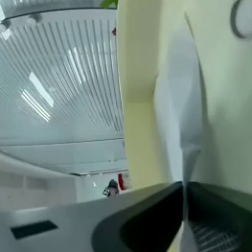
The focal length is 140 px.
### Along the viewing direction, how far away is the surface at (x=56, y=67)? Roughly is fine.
55 cm

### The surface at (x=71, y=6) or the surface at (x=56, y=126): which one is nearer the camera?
the surface at (x=71, y=6)

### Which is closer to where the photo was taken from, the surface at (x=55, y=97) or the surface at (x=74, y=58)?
the surface at (x=74, y=58)

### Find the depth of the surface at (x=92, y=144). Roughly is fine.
142 cm

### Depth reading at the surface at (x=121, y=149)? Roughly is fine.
172 cm

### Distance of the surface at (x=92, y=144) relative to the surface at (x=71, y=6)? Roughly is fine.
118 cm

